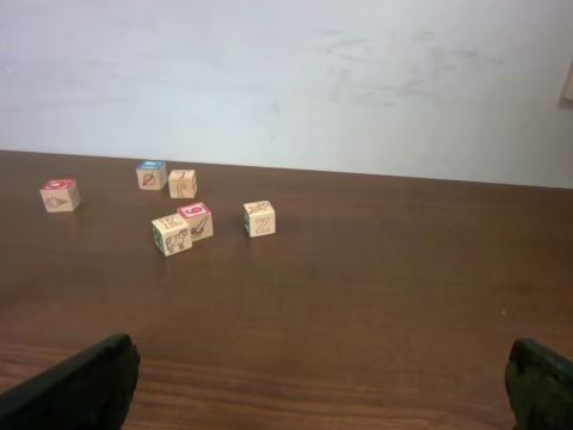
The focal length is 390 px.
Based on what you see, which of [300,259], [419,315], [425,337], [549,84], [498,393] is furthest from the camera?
[549,84]

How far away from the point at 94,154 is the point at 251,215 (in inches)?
15.16

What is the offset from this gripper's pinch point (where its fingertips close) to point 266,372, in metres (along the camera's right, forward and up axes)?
(-0.022, 0.203, -0.085)

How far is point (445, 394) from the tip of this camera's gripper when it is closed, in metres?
0.235

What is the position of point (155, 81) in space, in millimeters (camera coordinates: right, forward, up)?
(-201, 618, 207)

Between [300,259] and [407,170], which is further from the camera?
[407,170]

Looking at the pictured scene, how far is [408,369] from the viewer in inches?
11.68

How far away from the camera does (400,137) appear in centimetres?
62.4

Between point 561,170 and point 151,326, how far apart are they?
0.674m

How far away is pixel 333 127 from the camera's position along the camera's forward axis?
0.625 metres

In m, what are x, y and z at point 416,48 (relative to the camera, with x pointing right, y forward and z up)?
(0.194, 0.560, 0.249)

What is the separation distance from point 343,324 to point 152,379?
0.158 meters

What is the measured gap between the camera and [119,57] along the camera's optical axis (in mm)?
606

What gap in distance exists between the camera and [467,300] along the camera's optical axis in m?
0.368

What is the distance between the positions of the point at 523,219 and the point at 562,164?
0.199 meters

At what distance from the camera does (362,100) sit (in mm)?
602

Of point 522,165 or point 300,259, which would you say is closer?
point 300,259

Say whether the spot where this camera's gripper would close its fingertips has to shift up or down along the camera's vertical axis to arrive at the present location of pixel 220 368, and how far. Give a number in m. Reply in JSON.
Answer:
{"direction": "down", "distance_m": 0.082}

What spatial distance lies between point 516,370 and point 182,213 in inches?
15.73

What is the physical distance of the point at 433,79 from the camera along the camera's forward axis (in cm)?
57.8

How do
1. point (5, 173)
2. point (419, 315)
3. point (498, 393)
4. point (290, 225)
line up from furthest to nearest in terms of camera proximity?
1. point (5, 173)
2. point (290, 225)
3. point (419, 315)
4. point (498, 393)

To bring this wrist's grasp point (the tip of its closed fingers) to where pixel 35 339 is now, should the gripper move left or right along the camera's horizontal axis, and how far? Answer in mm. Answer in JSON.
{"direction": "left", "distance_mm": 208}

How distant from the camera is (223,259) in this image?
423 millimetres

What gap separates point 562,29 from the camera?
524 mm

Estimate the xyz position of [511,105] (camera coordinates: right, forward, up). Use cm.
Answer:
(35.8, 58.2, 17.4)

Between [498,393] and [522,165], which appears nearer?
[498,393]

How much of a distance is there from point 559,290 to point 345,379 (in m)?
0.259
